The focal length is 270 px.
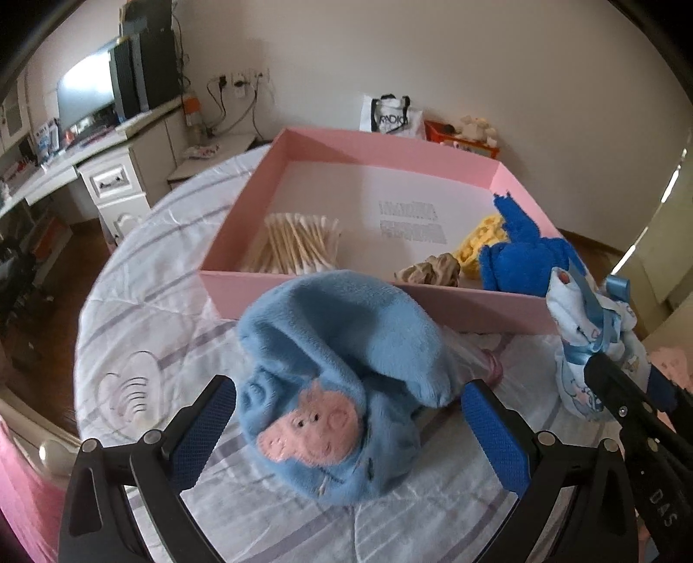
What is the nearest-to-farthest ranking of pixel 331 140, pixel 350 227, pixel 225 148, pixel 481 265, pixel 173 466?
pixel 173 466 < pixel 481 265 < pixel 350 227 < pixel 331 140 < pixel 225 148

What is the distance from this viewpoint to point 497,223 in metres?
0.195

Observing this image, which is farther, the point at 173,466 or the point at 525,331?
the point at 525,331

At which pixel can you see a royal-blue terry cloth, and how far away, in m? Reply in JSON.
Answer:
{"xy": [524, 256], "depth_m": 0.156}

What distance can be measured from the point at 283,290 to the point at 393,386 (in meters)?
0.073

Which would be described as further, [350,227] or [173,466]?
[350,227]

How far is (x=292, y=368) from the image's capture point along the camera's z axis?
0.132 metres

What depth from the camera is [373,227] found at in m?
0.264

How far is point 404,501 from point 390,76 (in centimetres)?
147.4

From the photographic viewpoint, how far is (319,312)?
0.439 feet

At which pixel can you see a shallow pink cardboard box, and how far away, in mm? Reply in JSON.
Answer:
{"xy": [347, 143], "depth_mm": 324}

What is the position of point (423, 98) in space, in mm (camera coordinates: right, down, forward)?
(374, -1037, 1051)

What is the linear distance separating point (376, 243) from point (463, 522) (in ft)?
0.782

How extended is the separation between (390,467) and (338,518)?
53 mm

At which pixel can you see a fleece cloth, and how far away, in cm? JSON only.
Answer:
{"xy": [342, 373], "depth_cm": 12.6}

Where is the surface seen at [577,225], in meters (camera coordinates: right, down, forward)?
(2.010, -0.688, 1.690)

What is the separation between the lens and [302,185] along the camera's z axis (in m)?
0.304

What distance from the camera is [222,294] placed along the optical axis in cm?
16.5

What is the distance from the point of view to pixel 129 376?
151 mm

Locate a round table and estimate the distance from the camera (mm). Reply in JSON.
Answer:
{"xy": [143, 329], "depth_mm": 175}

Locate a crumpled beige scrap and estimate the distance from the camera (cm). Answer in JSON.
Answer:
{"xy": [429, 269], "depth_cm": 18.5}

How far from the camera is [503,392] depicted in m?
0.174
